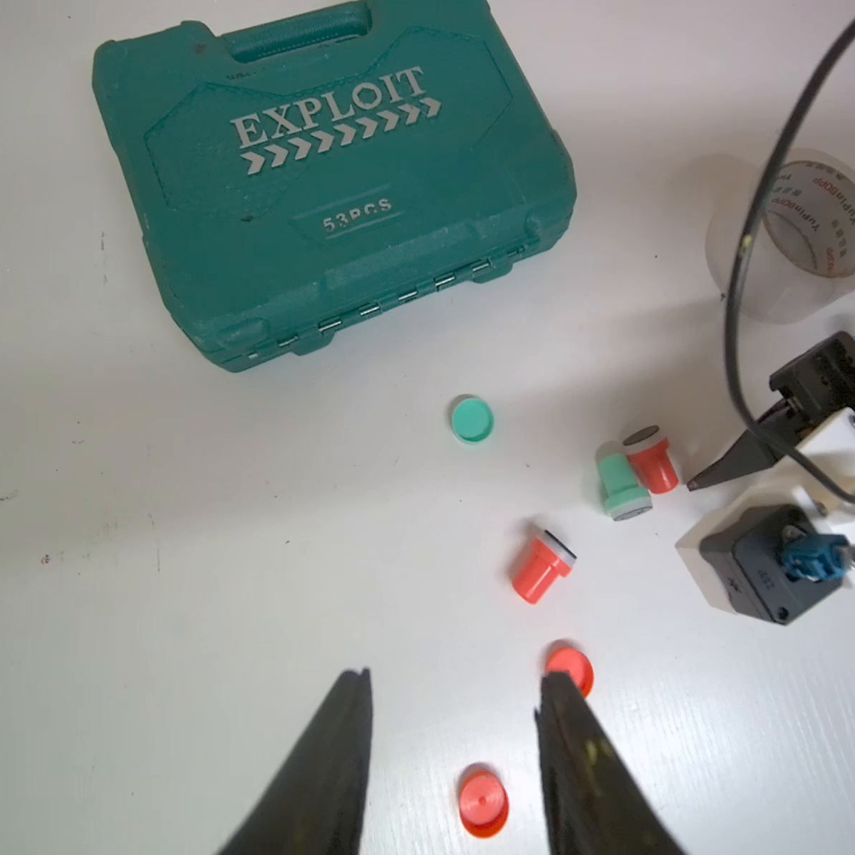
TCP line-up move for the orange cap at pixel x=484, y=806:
right by 1.5 cm / down by 19.3 cm
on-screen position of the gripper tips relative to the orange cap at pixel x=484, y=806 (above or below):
above
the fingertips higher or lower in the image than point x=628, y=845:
higher
